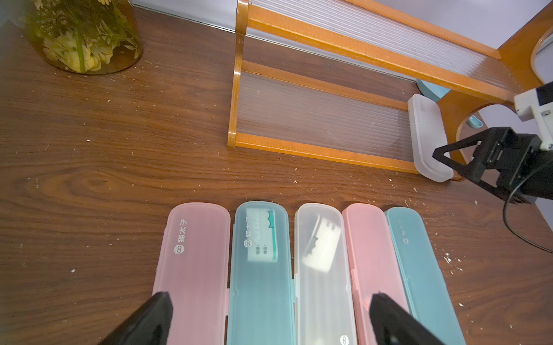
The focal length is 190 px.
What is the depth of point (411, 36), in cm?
29.8
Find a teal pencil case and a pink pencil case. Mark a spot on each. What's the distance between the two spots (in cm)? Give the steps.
Teal pencil case: pixel (262, 283), depth ~ 23.1 cm
Pink pencil case: pixel (193, 264), depth ~ 22.0 cm
Gap across the image ~ 8.1 cm
Depth gap = 23.1 - 22.0 = 1.1 cm
Total distance = sqrt(gap across the image**2 + depth gap**2) = sqrt(8.1**2 + 1.1**2) = 8.2 cm
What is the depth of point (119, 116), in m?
0.290
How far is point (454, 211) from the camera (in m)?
0.402
